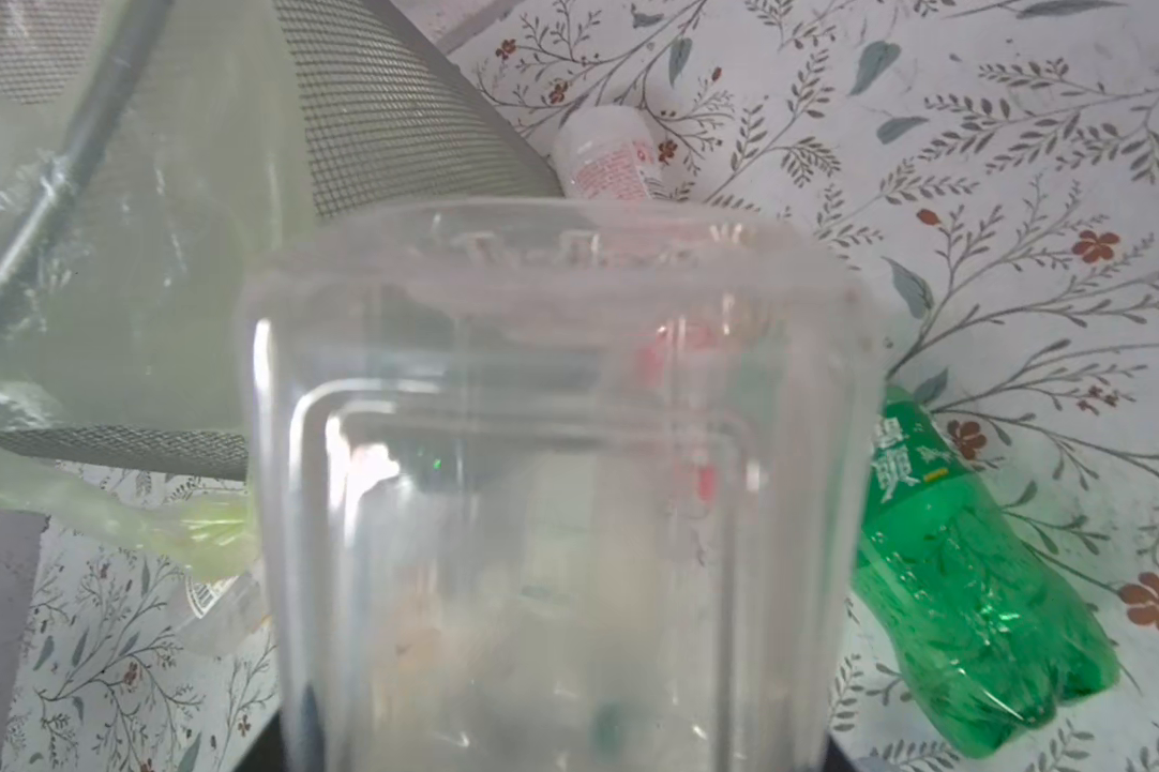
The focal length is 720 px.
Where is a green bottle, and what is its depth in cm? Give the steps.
Pixel: (1006, 651)
Opposite edges: (883, 627), (1010, 530)
Apparent size = √((1010 − 883)² + (627 − 530)²) = 160 px
Real size ≈ 5.2 cm
Distance from the camera = focal length × real size ÷ apparent size = 720 × 5.2 ÷ 160 = 23.4 cm
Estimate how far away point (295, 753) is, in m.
0.070
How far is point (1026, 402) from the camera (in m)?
0.288
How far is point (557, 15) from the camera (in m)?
0.528
